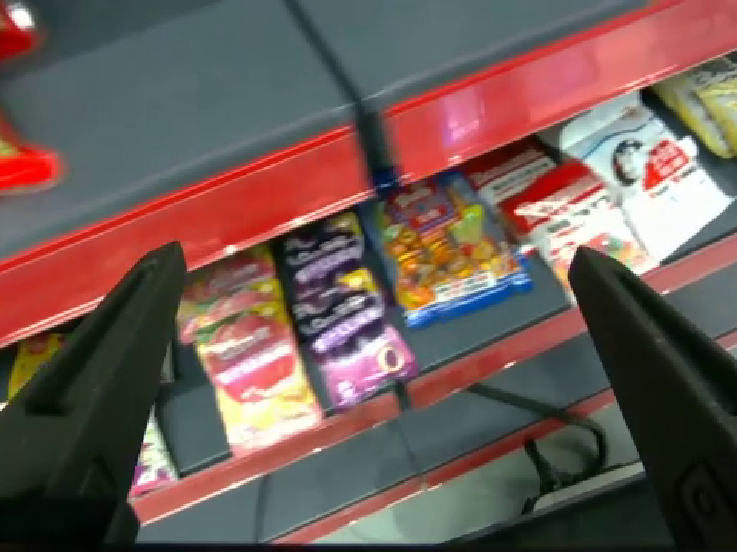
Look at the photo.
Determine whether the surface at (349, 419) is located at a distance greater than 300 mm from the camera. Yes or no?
Yes
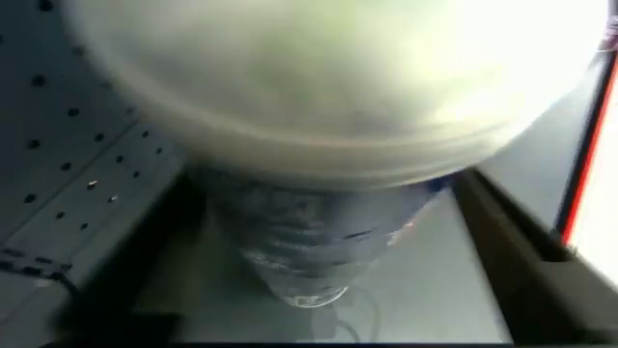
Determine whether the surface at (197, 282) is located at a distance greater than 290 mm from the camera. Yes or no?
No
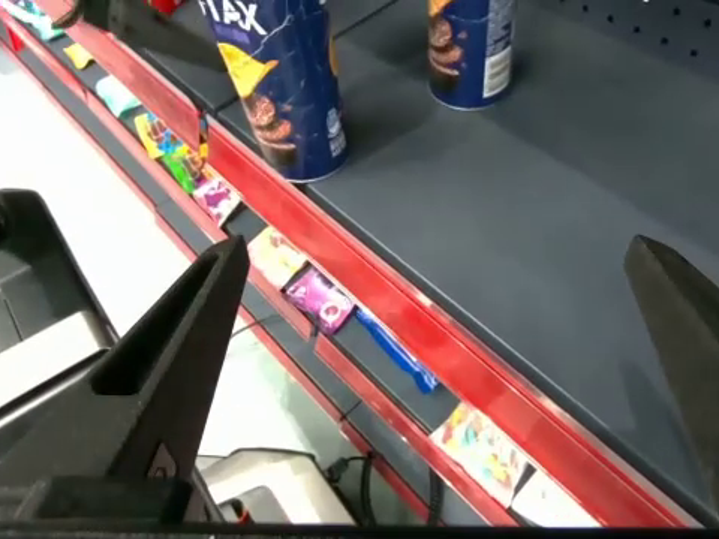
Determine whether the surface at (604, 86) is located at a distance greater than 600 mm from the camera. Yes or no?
No
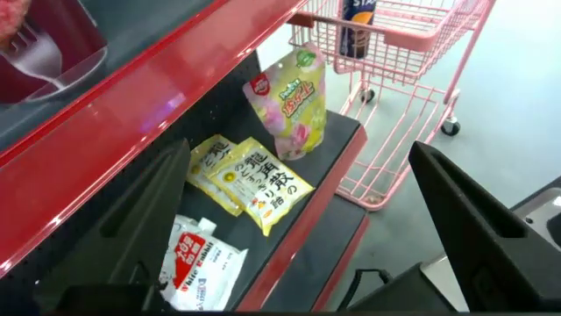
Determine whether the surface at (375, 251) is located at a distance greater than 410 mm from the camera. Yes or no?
Yes
